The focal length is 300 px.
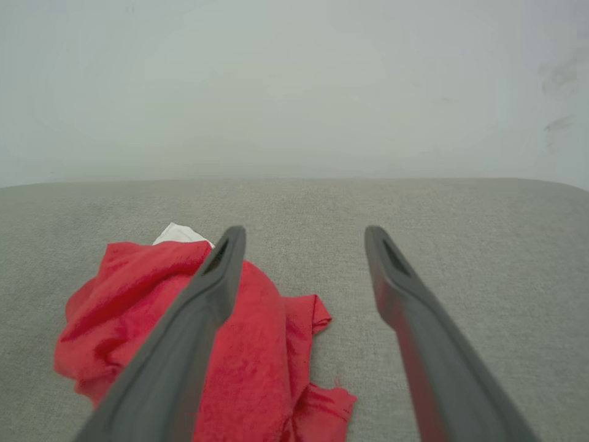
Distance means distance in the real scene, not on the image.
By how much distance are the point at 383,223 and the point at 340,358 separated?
168 mm

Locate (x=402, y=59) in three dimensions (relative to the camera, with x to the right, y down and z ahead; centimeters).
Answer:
(17.8, -26.6, 48.0)

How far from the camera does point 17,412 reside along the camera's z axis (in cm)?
21.4

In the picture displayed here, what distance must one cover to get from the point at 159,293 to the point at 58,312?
15.6cm

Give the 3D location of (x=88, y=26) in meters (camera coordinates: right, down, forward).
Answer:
(-0.370, -0.349, 0.520)

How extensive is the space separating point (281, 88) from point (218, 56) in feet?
0.403

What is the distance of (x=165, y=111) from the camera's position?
59.6 cm

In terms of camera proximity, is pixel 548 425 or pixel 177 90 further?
pixel 177 90

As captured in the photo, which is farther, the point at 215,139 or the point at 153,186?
the point at 215,139

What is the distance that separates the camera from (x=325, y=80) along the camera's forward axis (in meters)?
0.517

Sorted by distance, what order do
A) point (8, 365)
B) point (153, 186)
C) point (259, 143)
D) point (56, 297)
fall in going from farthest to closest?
point (259, 143) → point (153, 186) → point (56, 297) → point (8, 365)

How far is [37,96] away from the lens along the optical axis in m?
0.618

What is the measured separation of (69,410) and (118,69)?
576 millimetres

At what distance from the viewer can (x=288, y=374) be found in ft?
0.569

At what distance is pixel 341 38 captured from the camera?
0.477m

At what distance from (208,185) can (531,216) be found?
0.433m

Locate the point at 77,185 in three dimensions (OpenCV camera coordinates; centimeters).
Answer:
(-38.8, -6.5, 53.3)

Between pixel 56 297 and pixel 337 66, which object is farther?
pixel 337 66

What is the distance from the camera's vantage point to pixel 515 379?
0.200m

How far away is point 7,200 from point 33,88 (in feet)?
0.892

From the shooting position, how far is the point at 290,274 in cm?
28.8

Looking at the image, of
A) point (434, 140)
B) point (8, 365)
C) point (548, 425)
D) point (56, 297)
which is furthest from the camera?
point (434, 140)

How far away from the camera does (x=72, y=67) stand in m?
0.570
